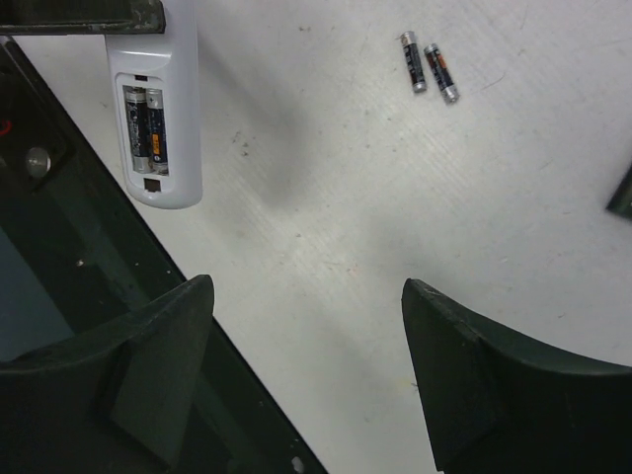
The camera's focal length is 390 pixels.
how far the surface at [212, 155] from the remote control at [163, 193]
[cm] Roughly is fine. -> 13
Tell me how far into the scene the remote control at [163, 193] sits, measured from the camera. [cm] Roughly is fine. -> 21
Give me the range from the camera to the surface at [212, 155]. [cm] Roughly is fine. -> 33
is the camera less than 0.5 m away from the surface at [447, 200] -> yes
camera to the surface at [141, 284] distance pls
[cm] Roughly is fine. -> 36
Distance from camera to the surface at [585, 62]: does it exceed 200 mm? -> yes
